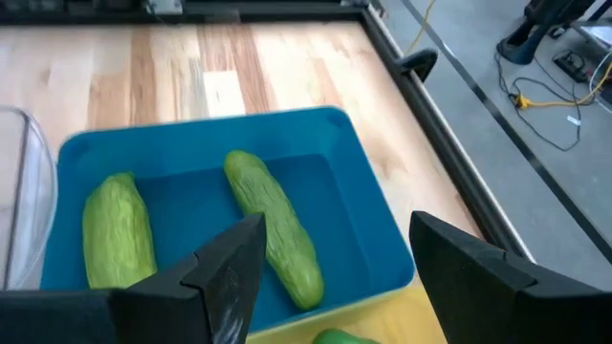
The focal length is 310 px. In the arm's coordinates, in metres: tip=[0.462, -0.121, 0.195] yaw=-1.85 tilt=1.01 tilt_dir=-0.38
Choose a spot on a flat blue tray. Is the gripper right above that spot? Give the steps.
Flat blue tray: at (368, 206)
Spot straight below the gripper: (292, 313)
Gap right in the picture: about 0.072 m
Gap up in the picture: about 0.101 m
Picture right, in the arm's axes = (cos(yaw), sin(yaw)) = (cos(-1.85), sin(-1.85)) = (-0.276, -0.961)
Picture up, in the arm's axes = (-sin(yaw), cos(yaw)) = (0.961, -0.276)
Move = gap right * picture right + gap up * picture up = 0.072 * (-0.276, -0.961) + 0.101 * (0.961, -0.276) = (0.077, -0.097) m
Target = tip + move = (0.462, -0.121) + (0.077, -0.097) = (0.539, -0.218) m
Length of the move = sqrt(0.077^2 + (-0.097)^2) = 0.124 m
Lined up (within 0.02 m)? 0.124 >= 0.02, so no
